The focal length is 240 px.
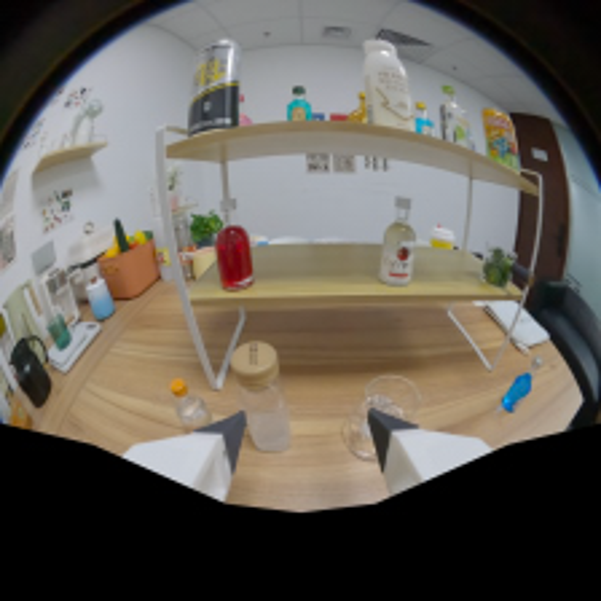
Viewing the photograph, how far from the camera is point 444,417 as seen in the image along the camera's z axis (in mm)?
254

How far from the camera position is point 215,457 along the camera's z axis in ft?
0.257

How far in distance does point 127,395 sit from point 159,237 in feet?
1.690

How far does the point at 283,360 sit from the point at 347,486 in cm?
23.0

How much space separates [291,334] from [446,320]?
350 mm

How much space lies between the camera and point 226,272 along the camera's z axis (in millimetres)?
242

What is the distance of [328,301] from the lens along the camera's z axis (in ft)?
0.792

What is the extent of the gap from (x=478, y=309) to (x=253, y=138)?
62.9cm

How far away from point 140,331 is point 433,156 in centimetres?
64.0

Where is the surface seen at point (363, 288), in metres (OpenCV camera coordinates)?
(0.069, -0.015, 0.250)

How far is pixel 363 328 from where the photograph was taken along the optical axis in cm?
45.1

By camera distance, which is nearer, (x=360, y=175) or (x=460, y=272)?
(x=460, y=272)

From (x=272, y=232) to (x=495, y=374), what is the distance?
198.0 centimetres

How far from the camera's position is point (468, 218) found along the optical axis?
0.364 meters

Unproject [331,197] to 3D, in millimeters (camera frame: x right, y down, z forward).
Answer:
(263, -900, 1860)

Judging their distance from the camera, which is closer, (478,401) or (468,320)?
(478,401)

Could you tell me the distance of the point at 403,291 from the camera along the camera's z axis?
241 mm

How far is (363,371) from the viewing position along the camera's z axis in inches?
13.86

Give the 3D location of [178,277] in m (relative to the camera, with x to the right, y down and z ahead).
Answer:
(-0.131, -0.026, 0.226)

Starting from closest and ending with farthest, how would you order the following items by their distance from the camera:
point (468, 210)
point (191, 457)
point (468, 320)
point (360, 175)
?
1. point (191, 457)
2. point (468, 210)
3. point (468, 320)
4. point (360, 175)

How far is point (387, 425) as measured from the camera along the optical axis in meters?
0.099

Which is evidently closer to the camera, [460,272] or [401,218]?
[401,218]

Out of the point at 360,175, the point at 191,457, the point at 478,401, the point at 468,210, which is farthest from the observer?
the point at 360,175
